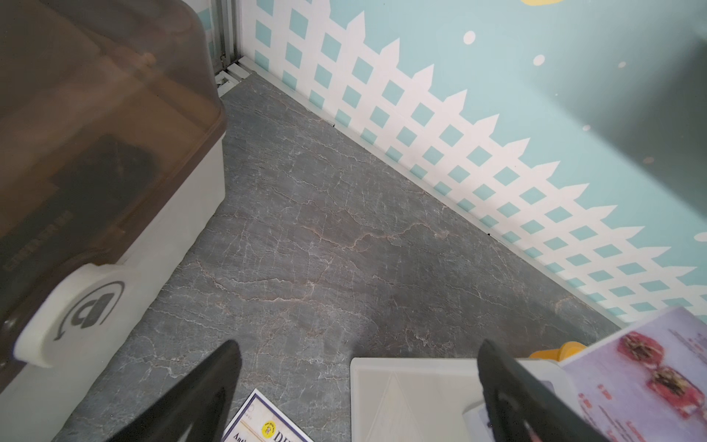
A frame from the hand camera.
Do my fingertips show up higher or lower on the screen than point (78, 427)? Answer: higher
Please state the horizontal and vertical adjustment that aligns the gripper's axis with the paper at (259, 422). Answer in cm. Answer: left by 9.7 cm / down by 19.7 cm
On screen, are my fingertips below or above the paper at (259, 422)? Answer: above
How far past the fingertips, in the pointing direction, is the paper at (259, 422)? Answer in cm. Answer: 7.0 cm
